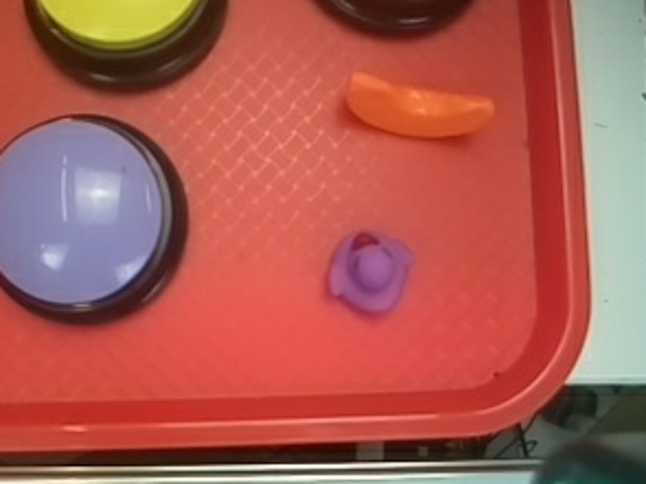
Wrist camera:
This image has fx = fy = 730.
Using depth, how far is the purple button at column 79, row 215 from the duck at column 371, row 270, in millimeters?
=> approx. 116 millimeters
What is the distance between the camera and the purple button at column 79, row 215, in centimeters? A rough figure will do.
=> approx. 28 centimeters
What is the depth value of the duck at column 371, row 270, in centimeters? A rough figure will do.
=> approx. 29 centimeters
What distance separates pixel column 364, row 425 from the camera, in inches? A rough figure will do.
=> approx. 12 inches
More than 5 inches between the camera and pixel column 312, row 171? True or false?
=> true
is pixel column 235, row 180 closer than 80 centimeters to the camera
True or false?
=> true
